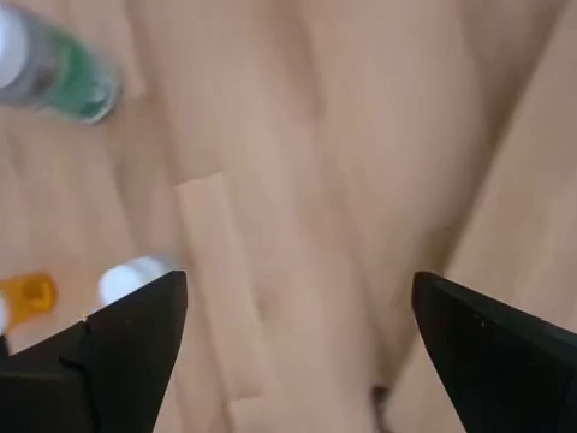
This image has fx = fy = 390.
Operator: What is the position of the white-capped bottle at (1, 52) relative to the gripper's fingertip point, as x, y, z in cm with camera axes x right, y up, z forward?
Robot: (-16.1, 11.3, 10.8)
